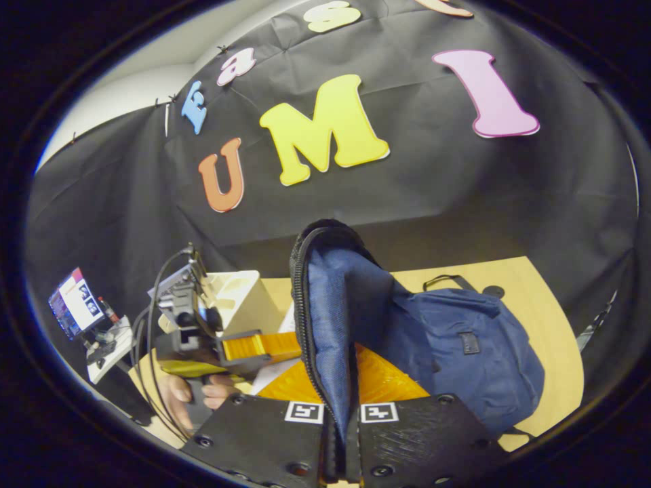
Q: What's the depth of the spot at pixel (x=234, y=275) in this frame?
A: Roughly 50 cm from the viewpoint.
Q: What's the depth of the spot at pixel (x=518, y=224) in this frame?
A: Roughly 43 cm from the viewpoint.
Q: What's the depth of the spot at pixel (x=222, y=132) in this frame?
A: Roughly 80 cm from the viewpoint.
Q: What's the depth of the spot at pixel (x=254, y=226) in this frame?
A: Roughly 87 cm from the viewpoint.
